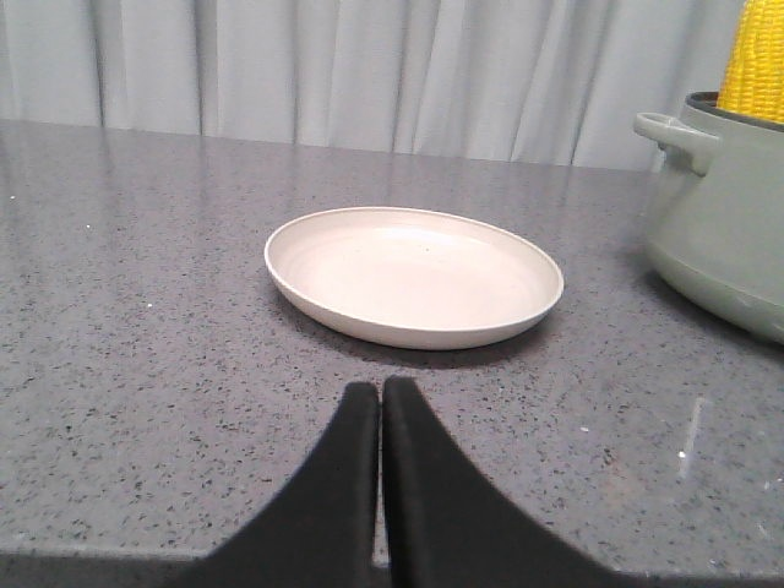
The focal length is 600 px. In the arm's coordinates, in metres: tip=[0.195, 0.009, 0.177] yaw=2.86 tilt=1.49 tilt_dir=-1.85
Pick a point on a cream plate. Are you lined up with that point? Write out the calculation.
Cream plate: at (409, 278)
Going straight down, the gripper lands at: (363, 555)
Gap right in the picture ≈ 0.035 m
Gap up in the picture ≈ 0.285 m
Picture right, in the arm's axes = (cos(yaw), sin(yaw)) = (cos(2.86), sin(2.86)) = (-0.961, 0.278)
Picture up, in the arm's axes = (-sin(yaw), cos(yaw)) = (-0.278, -0.961)
Move = gap right * picture right + gap up * picture up = 0.035 * (-0.961, 0.278) + 0.285 * (-0.278, -0.961) = (-0.113, -0.264) m
New position = tip + move = (0.195, 0.009) + (-0.113, -0.264) = (0.082, -0.255) m
Length of the move = sqrt((-0.113)^2 + (-0.264)^2) = 0.287 m
Lined up (within 0.02 m)? 0.287 >= 0.02, so no
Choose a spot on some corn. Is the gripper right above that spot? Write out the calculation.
Corn: at (752, 88)
Going straight down, the gripper lands at: (363, 555)
Gap right in the picture ≈ 0.247 m
Gap up in the picture ≈ 0.314 m
Picture right, in the arm's axes = (cos(yaw), sin(yaw)) = (cos(2.86), sin(2.86)) = (-0.961, 0.278)
Picture up, in the arm's axes = (-sin(yaw), cos(yaw)) = (-0.278, -0.961)
Move = gap right * picture right + gap up * picture up = 0.247 * (-0.961, 0.278) + 0.314 * (-0.278, -0.961) = (-0.325, -0.233) m
New position = tip + move = (0.195, 0.009) + (-0.325, -0.233) = (-0.130, -0.224) m
Length of the move = sqrt((-0.325)^2 + (-0.233)^2) = 0.400 m
Lined up (within 0.02 m)? 0.400 >= 0.02, so no
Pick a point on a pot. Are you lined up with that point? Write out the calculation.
Pot: at (714, 214)
Going straight down, the gripper lands at: (363, 555)
Gap right in the picture ≈ 0.219 m
Gap up in the picture ≈ 0.263 m
Picture right, in the arm's axes = (cos(yaw), sin(yaw)) = (cos(2.86), sin(2.86)) = (-0.961, 0.278)
Picture up, in the arm's axes = (-sin(yaw), cos(yaw)) = (-0.278, -0.961)
Move = gap right * picture right + gap up * picture up = 0.219 * (-0.961, 0.278) + 0.263 * (-0.278, -0.961) = (-0.284, -0.192) m
New position = tip + move = (0.195, 0.009) + (-0.284, -0.192) = (-0.089, -0.183) m
Length of the move = sqrt((-0.284)^2 + (-0.192)^2) = 0.343 m
Lined up (within 0.02 m)? 0.343 >= 0.02, so no
